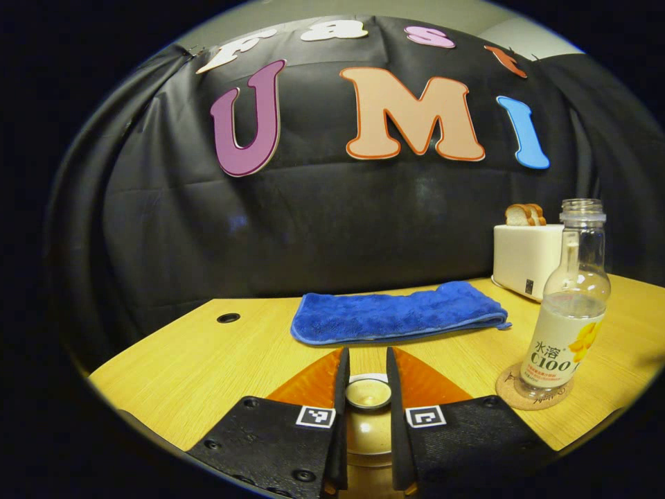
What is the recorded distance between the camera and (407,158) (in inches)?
15.96

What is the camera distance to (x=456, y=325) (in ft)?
0.799

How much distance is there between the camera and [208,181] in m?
0.484

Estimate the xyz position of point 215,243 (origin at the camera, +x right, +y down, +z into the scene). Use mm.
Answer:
(-299, -18, 510)

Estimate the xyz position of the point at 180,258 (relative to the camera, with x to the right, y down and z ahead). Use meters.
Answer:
(-0.419, 0.023, 0.501)

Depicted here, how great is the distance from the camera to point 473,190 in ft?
1.358

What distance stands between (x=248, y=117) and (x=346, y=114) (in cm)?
22.5

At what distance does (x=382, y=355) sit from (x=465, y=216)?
386 millimetres

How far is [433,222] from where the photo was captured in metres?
0.443

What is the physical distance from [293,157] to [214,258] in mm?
340

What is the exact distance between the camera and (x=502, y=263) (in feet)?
1.261

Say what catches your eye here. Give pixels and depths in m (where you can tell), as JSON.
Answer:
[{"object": "tan teacup", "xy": [369, 436]}, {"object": "uncapped water bottle", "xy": [570, 312]}, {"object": "folded blue towel", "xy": [397, 313], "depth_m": 0.293}, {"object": "teacup lid", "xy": [368, 393], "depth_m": 0.092}, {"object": "cork coaster", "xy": [511, 394], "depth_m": 0.107}]

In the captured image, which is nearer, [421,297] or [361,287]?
[421,297]

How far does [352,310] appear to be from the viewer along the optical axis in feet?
1.118

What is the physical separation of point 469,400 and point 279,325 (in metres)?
0.359

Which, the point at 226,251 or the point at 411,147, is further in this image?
the point at 226,251

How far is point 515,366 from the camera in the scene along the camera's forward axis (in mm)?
143

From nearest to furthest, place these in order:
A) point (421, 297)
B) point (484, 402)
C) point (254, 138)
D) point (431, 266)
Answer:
point (484, 402) → point (421, 297) → point (254, 138) → point (431, 266)
